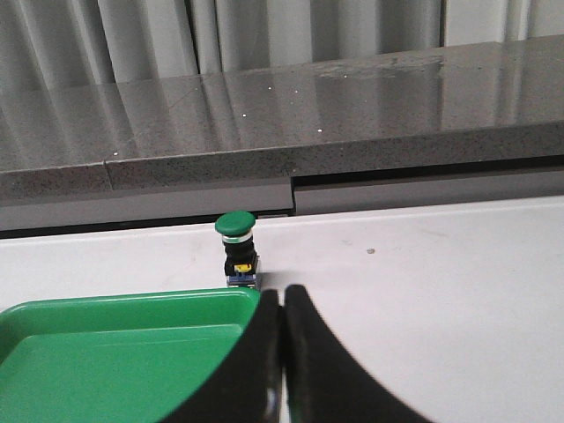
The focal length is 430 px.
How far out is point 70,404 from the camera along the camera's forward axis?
1.091 feet

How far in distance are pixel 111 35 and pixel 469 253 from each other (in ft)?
3.272

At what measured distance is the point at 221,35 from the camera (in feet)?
3.500

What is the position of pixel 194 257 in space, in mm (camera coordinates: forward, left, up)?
(500, 98, -65)

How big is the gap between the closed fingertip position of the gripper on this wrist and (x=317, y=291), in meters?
0.311

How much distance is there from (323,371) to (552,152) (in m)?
0.524

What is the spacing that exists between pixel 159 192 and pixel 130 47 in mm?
705

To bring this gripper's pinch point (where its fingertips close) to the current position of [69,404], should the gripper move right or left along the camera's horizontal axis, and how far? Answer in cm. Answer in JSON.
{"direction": "left", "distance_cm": 16.3}

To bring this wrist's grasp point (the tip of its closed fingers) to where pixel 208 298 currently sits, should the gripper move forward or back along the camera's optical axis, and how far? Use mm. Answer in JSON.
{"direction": "forward", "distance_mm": 274}

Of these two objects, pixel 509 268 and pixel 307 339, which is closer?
pixel 307 339

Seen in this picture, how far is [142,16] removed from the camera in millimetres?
1086

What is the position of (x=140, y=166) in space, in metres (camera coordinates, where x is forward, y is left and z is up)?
(0.536, 0.171, 0.042)

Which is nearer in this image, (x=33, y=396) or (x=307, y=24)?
(x=33, y=396)

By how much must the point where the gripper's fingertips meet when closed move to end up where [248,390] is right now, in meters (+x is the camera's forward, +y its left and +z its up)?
(-0.048, 0.008, 0.002)

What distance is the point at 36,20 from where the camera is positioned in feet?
3.564

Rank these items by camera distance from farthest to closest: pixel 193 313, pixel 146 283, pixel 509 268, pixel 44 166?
pixel 44 166 > pixel 146 283 > pixel 509 268 > pixel 193 313

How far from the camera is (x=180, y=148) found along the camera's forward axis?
55.6 cm

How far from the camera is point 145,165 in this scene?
535 mm

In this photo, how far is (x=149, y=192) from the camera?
0.563 m

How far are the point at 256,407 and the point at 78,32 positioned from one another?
1240 millimetres

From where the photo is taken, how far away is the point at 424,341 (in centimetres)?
35.0

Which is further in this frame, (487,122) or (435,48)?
(435,48)

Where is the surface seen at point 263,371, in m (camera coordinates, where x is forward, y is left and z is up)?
(0.074, 0.003, -0.029)

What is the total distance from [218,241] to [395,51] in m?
0.808

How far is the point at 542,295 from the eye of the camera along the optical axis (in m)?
0.383

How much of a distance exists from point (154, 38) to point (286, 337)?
1.134m

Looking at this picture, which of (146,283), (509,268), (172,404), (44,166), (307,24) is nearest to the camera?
(172,404)
